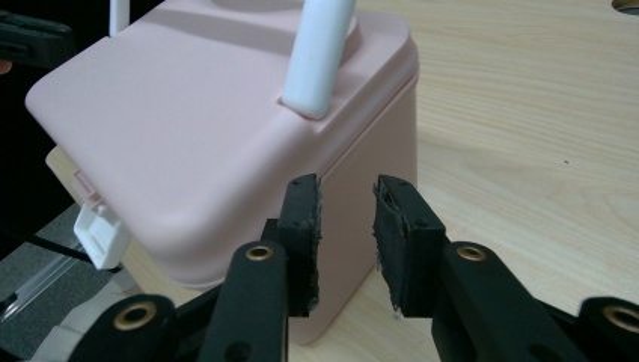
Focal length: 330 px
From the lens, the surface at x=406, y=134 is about 176 mm away.
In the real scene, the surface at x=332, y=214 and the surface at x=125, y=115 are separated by 112 mm, point to point.
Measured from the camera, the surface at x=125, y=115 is 160 mm away.
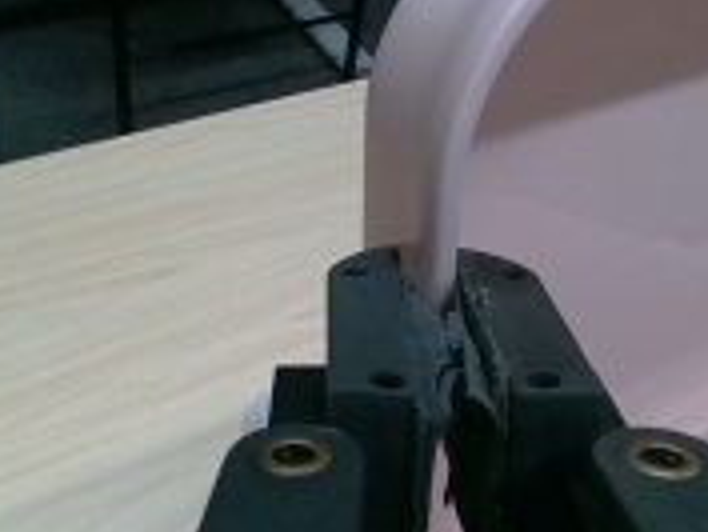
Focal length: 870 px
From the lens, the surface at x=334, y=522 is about 64 mm away.
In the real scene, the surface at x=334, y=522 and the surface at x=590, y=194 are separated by 121 mm, point to point.
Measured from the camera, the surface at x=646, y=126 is 171 mm away.
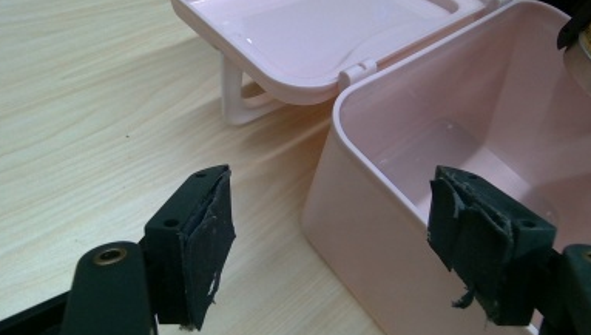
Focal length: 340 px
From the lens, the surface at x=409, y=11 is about 268 mm away.
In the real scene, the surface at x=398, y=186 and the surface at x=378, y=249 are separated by 126 mm, point to point.
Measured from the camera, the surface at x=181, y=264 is 68 mm away.
